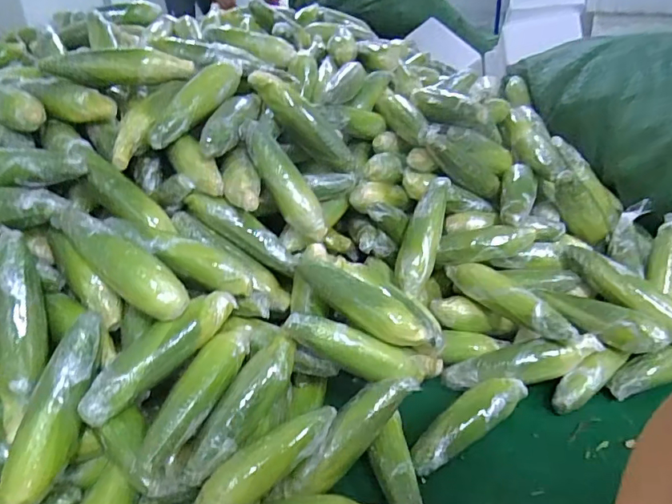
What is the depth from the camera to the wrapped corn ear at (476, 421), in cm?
71.5
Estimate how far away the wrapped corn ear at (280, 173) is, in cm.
82.3
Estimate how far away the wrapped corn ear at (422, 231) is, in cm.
85.1
